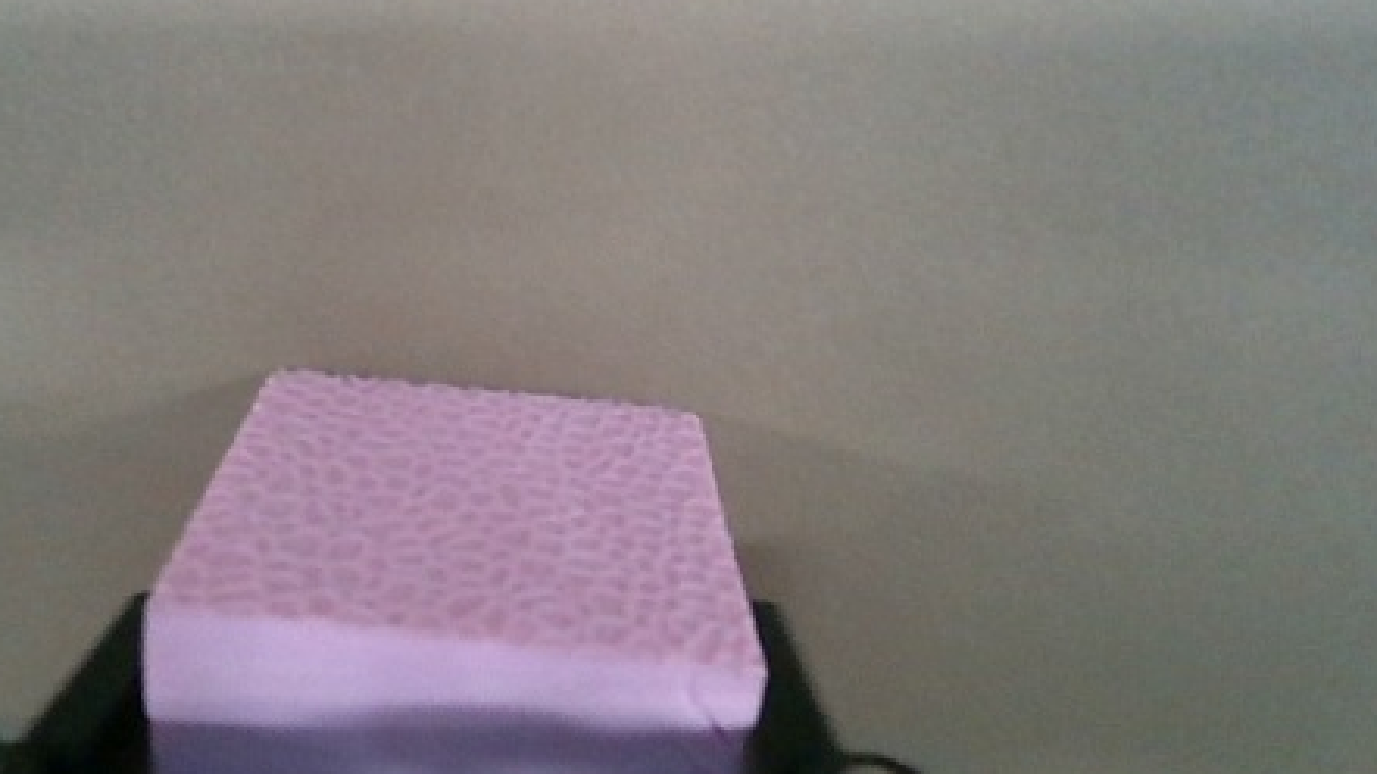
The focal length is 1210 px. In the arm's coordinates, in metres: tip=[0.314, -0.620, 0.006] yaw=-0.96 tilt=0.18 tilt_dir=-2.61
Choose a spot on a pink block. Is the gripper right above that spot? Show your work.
Pink block: pixel (441, 544)
Spot straight below the gripper: (455, 686)
Offset right in the picture ≈ 0.001 m
Offset up in the picture ≈ 0.036 m
Picture right, in the arm's axes = (cos(yaw), sin(yaw)) = (cos(-0.96), sin(-0.96)) = (0.574, -0.819)
Picture up, in the arm's axes = (-sin(yaw), cos(yaw)) = (0.819, 0.574)
Move = offset right × picture right + offset up × picture up = 0.001 × (0.574, -0.819) + 0.036 × (0.819, 0.574) = (0.030, 0.020) m
New position = tip + move = (0.314, -0.620) + (0.030, 0.020) = (0.344, -0.600) m
Length of the move = √(0.030² + 0.020²) = 0.036 m
Lined up (within 0.02 m)? 0.036 ≥ 0.02, so no
